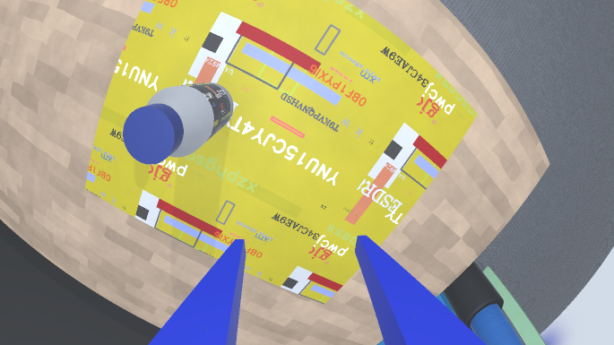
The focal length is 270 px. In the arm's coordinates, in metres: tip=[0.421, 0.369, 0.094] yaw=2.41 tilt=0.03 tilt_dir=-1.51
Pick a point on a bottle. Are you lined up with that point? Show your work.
Bottle: at (177, 121)
Spot straight below the gripper: (292, 156)
Error right in the image: about -0.060 m
Error up in the image: about 0.055 m
Image right, in the arm's axes = (cos(yaw), sin(yaw)) = (cos(2.41), sin(2.41)) = (-0.744, 0.668)
Image up, in the arm's axes = (-sin(yaw), cos(yaw)) = (-0.668, -0.744)
Move = error right * image right + error up * image up = -0.060 * (-0.744, 0.668) + 0.055 * (-0.668, -0.744) = (0.008, -0.081) m
Target = tip + move = (0.421, 0.369) + (0.008, -0.081) = (0.429, 0.288) m
Length of the move = sqrt(0.008^2 + (-0.081)^2) = 0.081 m
Lined up (within 0.02 m)? 0.081 >= 0.02, so no
